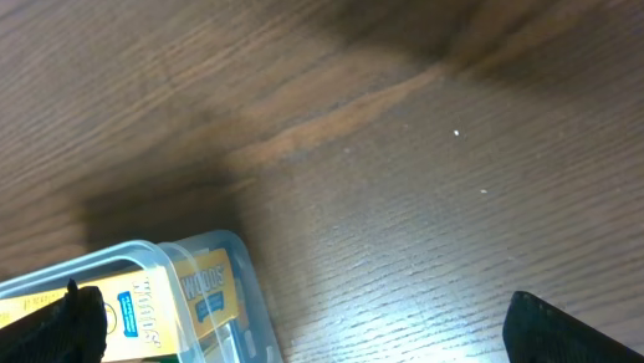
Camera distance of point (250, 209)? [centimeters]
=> 26.3 cm
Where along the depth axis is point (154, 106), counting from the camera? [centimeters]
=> 27.7 cm
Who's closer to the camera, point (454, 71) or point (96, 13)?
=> point (454, 71)
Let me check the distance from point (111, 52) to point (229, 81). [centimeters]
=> 9.9 cm
